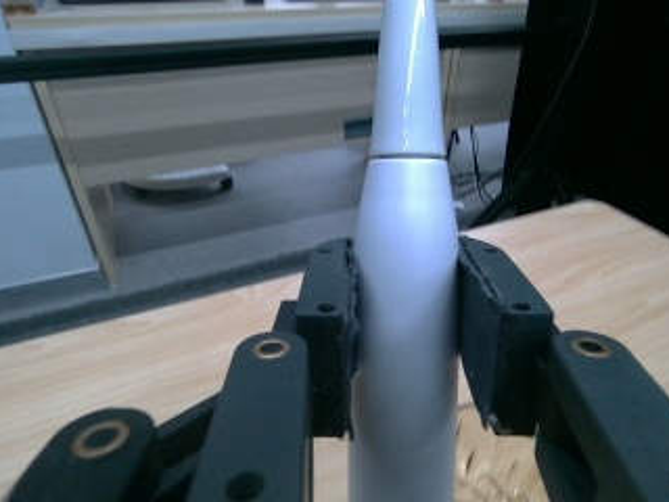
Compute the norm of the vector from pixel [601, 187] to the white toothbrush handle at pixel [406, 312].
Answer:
1.54 meters.
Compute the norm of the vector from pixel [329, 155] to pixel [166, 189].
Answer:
0.77 meters.
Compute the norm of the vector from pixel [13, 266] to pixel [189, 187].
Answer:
0.68 meters.
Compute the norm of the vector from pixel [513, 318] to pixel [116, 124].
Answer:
1.32 meters.
